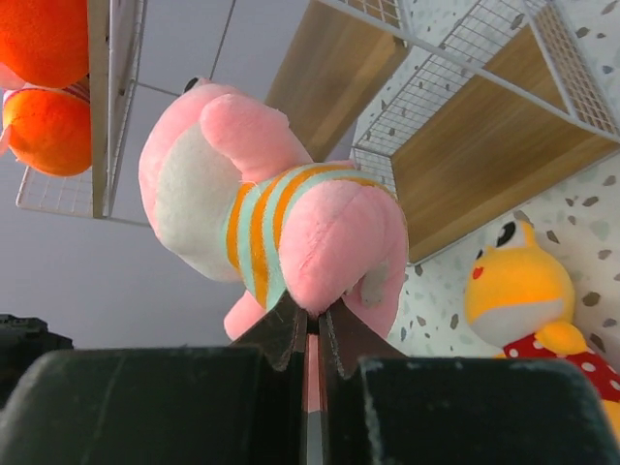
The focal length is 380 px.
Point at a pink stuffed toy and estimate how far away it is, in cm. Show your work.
Position in the image: (237, 199)
Opposite edges: (145, 146), (392, 322)
Apparent size = sqrt((392 - 145)^2 + (322 - 146)^2) = 303 px
True size ≈ 13.6 cm
Distance from the camera = focal length * true size / apparent size = 380 * 13.6 / 303 = 17.1 cm
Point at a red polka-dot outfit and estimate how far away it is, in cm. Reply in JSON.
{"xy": [602, 375], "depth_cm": 28.4}
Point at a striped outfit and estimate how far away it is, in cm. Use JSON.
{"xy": [262, 207], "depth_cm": 14.7}
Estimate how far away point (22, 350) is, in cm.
33.8
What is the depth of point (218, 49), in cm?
65.0
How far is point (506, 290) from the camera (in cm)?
32.4
